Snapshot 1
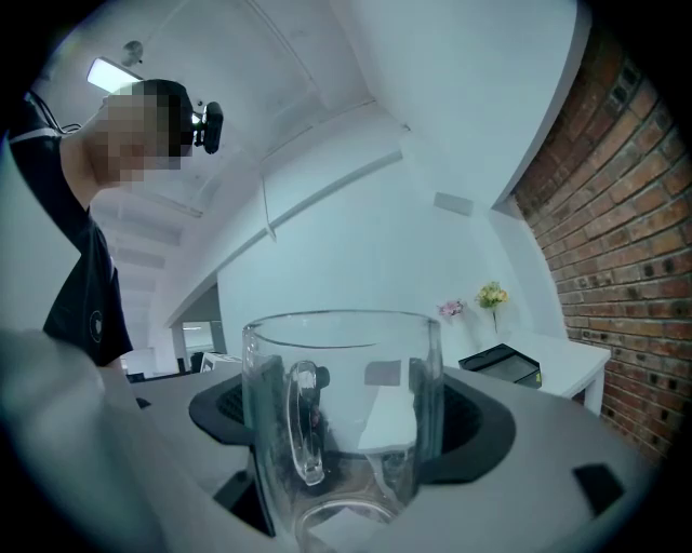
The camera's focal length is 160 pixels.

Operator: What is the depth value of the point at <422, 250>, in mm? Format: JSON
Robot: {"value_mm": 903}
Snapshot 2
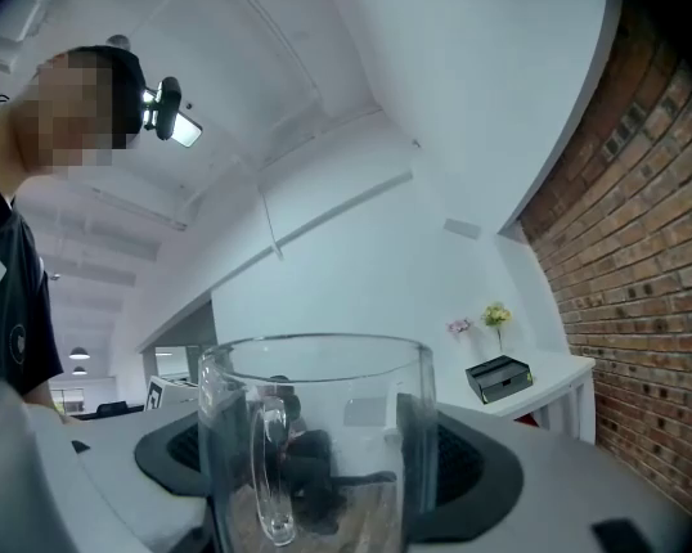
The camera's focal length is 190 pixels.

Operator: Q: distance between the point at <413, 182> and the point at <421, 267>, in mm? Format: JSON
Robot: {"value_mm": 666}
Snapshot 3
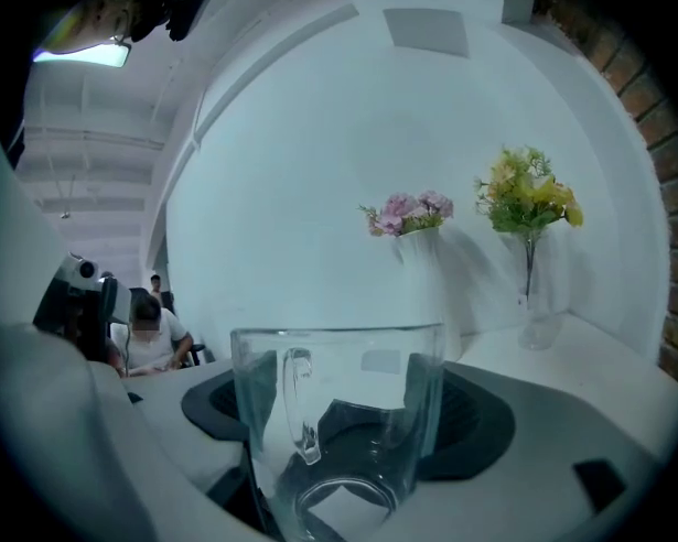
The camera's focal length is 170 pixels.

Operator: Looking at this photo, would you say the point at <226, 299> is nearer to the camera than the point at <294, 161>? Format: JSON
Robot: {"value": false}
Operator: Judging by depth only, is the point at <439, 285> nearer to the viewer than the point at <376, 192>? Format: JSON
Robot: {"value": true}
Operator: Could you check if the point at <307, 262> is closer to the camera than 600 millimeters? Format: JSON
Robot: {"value": true}
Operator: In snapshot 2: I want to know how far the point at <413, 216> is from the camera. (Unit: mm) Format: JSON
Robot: {"value_mm": 1344}
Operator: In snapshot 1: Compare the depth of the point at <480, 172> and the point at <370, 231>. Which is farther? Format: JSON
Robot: {"value": "point at <370, 231>"}
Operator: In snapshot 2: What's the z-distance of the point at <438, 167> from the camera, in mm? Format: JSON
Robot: {"value_mm": 1214}
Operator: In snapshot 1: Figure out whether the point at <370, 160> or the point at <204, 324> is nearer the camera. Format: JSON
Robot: {"value": "point at <370, 160>"}
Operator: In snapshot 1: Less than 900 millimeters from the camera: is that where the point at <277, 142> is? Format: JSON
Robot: {"value": false}
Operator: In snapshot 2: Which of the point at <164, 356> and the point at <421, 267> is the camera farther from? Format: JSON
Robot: {"value": "point at <164, 356>"}
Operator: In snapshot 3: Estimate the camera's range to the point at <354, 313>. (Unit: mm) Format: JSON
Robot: {"value_mm": 417}
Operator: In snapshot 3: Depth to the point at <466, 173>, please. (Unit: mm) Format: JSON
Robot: {"value_mm": 268}
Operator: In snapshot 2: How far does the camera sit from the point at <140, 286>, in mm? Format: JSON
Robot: {"value_mm": 2718}
